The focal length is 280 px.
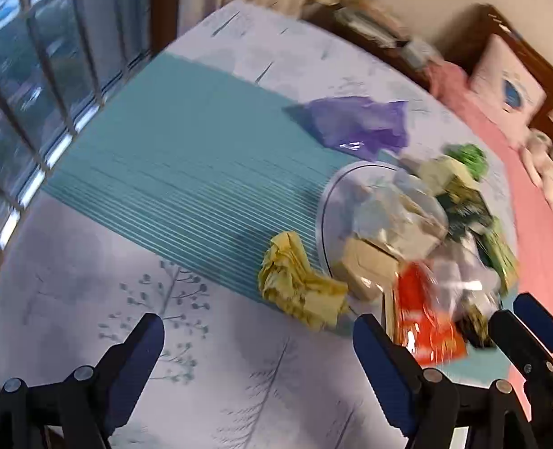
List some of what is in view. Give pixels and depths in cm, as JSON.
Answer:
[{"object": "yellow ball", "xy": [297, 287], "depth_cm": 21.3}, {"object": "red wrapper", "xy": [423, 323], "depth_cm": 23.7}, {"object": "tree-print cloth", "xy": [211, 413], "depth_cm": 18.6}, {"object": "teal mat", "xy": [184, 165], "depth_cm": 25.7}]

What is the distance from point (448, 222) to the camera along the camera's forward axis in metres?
0.261

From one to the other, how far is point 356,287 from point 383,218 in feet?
0.220

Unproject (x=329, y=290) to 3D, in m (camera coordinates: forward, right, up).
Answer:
(0.218, 0.043, -0.053)

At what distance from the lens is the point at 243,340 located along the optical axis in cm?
21.5

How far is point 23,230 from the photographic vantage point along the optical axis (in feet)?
0.618

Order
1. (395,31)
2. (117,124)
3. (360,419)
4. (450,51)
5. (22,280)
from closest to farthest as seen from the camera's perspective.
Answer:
(22,280), (360,419), (117,124), (395,31), (450,51)

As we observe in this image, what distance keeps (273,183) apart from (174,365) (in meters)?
0.191

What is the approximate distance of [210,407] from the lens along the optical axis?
187 millimetres

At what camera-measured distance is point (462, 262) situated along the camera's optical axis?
25.2 cm

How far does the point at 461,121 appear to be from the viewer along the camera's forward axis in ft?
1.517

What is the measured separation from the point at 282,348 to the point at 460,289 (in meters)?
0.198

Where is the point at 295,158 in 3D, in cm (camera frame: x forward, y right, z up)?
(29.3, 2.1, 7.1)

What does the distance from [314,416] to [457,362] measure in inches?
8.00

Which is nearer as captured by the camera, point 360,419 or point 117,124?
point 360,419

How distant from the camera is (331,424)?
8.09 inches

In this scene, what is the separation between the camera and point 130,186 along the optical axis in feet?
0.771

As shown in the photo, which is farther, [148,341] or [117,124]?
[117,124]
